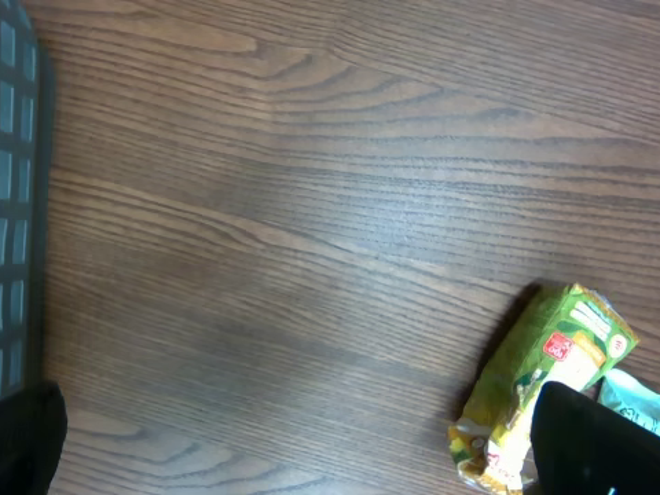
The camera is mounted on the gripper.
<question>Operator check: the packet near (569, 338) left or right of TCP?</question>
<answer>right</answer>
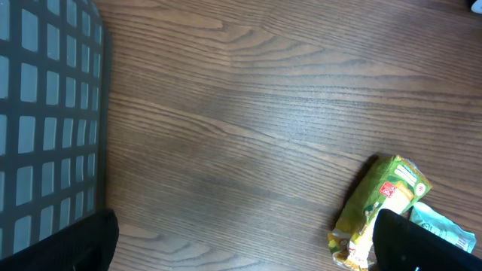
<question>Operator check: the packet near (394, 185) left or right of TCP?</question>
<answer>right</answer>
